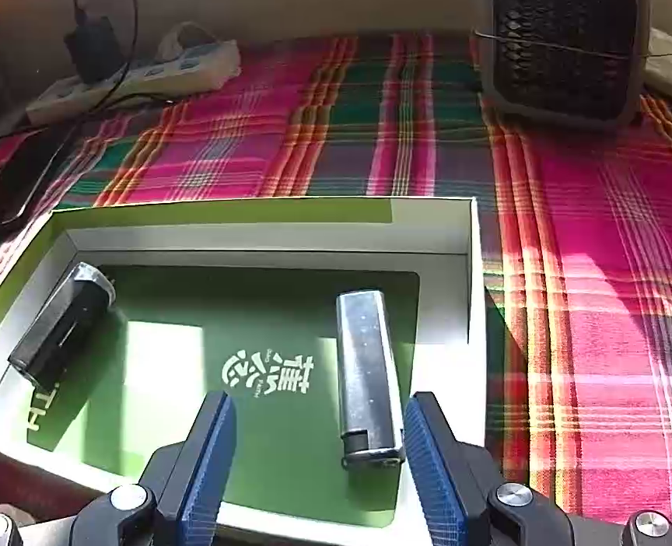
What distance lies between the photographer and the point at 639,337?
18.4cm

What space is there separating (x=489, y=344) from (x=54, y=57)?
63.5cm

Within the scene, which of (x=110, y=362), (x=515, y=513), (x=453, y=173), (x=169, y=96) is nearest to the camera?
(x=515, y=513)

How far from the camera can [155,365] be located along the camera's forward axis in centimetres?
20.8

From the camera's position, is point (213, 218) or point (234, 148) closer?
point (213, 218)

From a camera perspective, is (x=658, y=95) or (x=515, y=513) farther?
(x=658, y=95)

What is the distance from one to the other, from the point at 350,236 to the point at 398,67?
0.791 ft

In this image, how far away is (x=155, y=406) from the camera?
193 mm

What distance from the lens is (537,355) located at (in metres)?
0.187

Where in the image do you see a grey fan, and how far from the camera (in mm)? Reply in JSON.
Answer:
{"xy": [565, 31], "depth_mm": 251}

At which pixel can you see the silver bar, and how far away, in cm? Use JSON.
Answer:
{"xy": [368, 377], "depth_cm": 17.9}

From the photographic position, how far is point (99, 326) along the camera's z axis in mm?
229

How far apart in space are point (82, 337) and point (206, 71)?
0.291m

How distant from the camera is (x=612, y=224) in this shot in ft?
0.765

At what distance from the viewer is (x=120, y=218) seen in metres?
0.249

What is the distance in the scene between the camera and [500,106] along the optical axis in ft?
1.013

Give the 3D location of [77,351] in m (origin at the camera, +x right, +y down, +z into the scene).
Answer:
(-0.131, 0.039, 0.215)

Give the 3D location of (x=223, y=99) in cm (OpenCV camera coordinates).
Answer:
(-9.8, -15.4, 39.4)

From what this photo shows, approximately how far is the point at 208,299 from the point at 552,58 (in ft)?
0.848
